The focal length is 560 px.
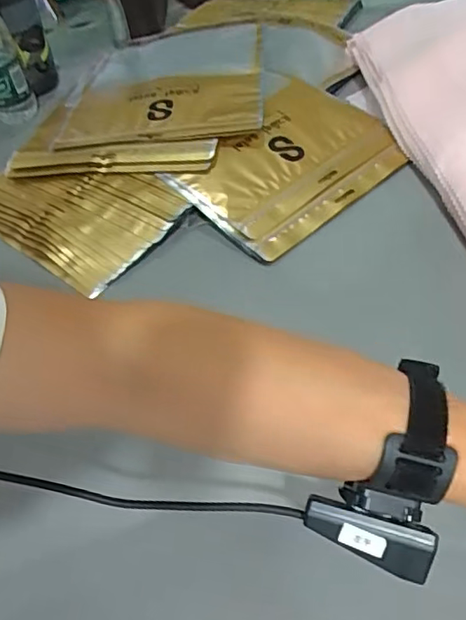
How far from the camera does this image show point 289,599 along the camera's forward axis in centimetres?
33.8

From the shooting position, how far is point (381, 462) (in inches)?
11.07

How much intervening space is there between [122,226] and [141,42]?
0.443 meters

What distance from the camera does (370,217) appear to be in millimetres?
581

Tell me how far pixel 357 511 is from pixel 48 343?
187 millimetres

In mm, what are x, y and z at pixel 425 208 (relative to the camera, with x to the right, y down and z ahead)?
(184, -96, 561)

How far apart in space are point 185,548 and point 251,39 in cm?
67.2

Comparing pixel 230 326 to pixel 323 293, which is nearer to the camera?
pixel 230 326

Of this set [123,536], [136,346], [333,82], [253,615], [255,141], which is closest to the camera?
[136,346]

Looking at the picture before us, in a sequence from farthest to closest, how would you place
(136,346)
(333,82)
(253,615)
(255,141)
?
(333,82) → (255,141) → (253,615) → (136,346)

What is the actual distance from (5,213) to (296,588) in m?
0.491

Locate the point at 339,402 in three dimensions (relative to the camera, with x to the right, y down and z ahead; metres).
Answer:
(0.052, 0.045, 0.274)

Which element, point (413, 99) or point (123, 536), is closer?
point (123, 536)

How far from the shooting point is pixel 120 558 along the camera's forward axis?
1.187 feet

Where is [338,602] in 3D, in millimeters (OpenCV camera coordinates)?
(64, 179, 333)

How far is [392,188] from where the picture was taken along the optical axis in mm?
598

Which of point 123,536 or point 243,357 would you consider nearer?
point 243,357

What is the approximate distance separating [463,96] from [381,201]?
0.429 ft

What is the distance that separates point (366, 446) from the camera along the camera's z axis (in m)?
0.279

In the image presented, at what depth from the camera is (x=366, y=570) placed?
339mm

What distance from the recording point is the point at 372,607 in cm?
32.8

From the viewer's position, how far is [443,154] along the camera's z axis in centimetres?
59.3

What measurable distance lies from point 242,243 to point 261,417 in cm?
30.9
